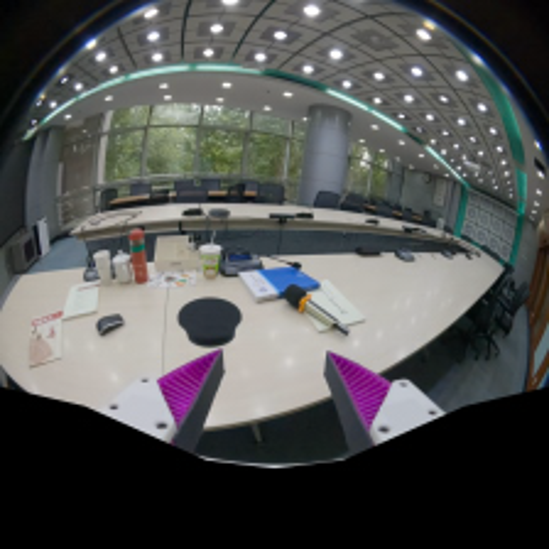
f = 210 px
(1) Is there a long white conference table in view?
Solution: Yes
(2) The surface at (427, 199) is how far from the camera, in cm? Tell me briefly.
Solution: 728.7 cm.
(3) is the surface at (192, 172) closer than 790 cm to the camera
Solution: Yes
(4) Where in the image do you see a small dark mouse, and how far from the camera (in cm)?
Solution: (111, 322), 51.4 cm
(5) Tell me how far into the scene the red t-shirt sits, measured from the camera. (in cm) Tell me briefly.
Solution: I don't see a red t-shirt.
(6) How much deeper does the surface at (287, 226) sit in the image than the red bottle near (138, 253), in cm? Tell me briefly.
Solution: Depth difference is 152.5 cm.
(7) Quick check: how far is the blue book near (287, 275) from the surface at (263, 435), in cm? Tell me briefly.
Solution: approx 90.6 cm
